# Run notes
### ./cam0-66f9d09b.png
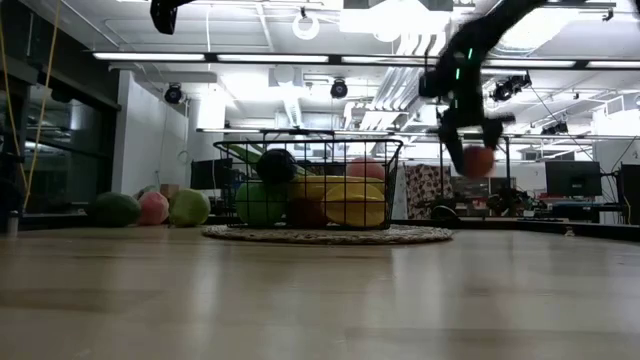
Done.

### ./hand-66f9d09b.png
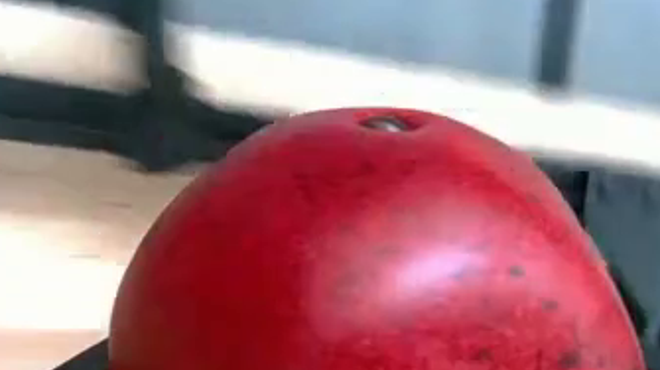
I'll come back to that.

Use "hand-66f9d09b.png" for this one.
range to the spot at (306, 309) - 6.5 cm
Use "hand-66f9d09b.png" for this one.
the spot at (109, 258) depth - 21.8 cm
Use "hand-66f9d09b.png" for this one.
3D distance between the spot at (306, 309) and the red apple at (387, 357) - 1.0 cm
